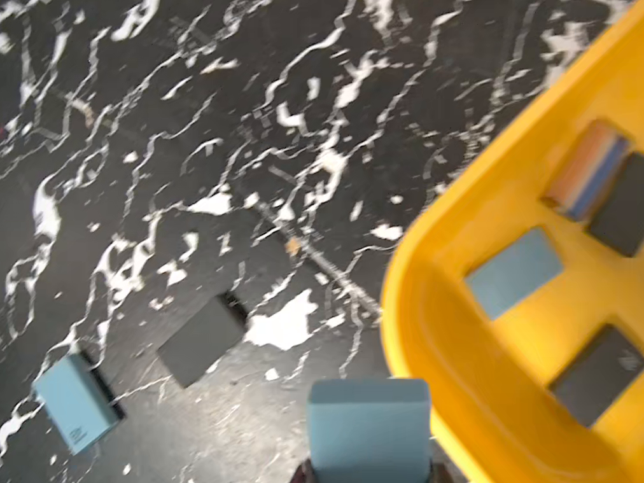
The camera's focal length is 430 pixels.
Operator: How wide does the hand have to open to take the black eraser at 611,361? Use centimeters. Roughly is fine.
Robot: 3 cm.
